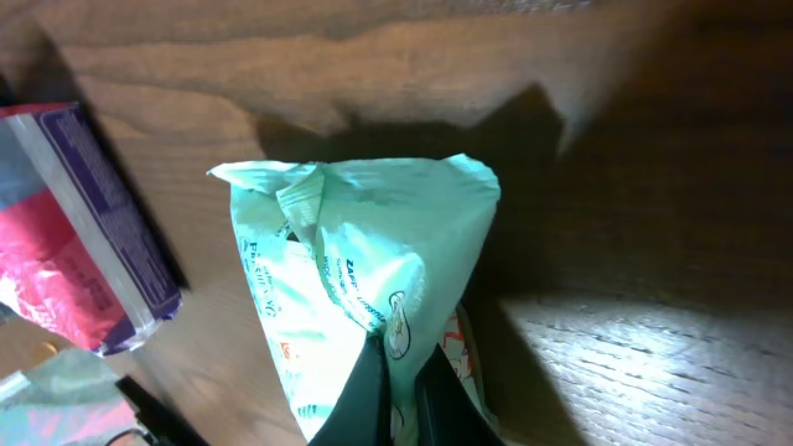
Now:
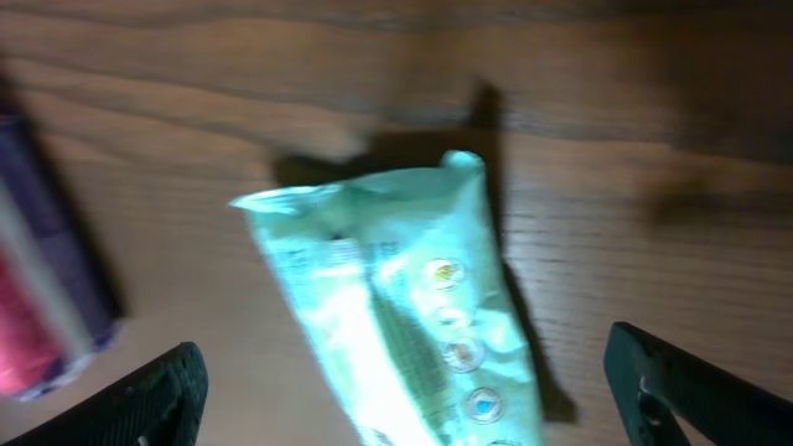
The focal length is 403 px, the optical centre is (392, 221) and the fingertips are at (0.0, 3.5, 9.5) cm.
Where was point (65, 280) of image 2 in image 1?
[122, 253]
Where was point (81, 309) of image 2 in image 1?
[139, 280]
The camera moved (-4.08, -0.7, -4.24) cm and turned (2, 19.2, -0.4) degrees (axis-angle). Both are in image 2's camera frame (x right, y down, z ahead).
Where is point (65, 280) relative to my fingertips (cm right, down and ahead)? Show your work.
Same point in image 1: (122, 253)
Lens distortion: small
Without the rotation = (122, 253) rotated by (-2, -19.2, 0.4) degrees = (-146, 279)
Disparity in x = -146 - 65 = -211 px
Pixels from centre = -146 - 392 = -538 px
Depth = (focal length · move right - pixels from centre · move ahead) / disparity = (403 · (-4.08) - (-538) · (-4.24)) / (-211) = (-1644.24 - 2281.12) / (-211) = -3925.36 / (-211) = 18.6 cm
Right of the camera ≈ -15.3 cm
Down from the camera ≈ 2.8 cm
From the fingertips = (right, down, depth) - fingertips = (-15.3, 2.8, 18.6) - (0.0, 3.5, 9.5) = (-15.3, -0.7, 9.1) cm
Between the fingers? no
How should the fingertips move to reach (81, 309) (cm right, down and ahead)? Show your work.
Same point in image 1: (139, 280)
Lens distortion: small
Without the rotation = (139, 280) rotated by (-2, -19.2, 0.4) degrees = (-115, 315)
Disparity in x = -115 - 81 = -196 px
Pixels from centre = -115 - 392 = -507 px
Depth = (focal length · move right - pixels from centre · move ahead) / disparity = (403 · (-4.08) - (-507) · (-4.24)) / (-196) = (-1644.24 - 2149.68) / (-196) = -3793.92 / (-196) = 19.4 cm
Right of the camera ≈ -15.2 cm
Down from the camera ≈ 4.3 cm
From the fingertips = (right, down, depth) - fingertips = (-15.2, 4.3, 19.4) - (0.0, 3.5, 9.5) = (-15.2, 0.8, 9.9) cm
Between the fingers? no
